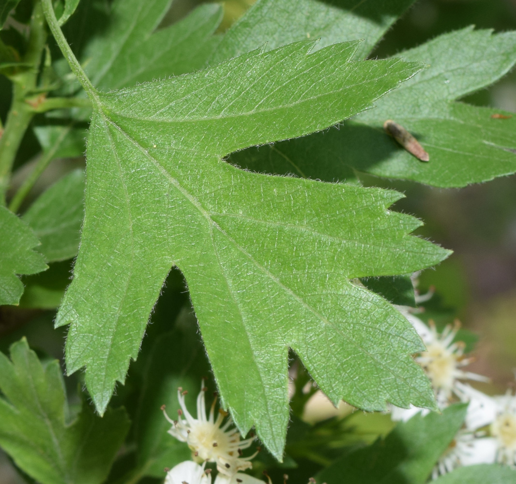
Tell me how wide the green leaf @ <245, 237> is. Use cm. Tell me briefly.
Somewhere near 3.9 centimeters.

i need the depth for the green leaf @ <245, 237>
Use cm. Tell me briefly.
7.8 centimeters, roughly.

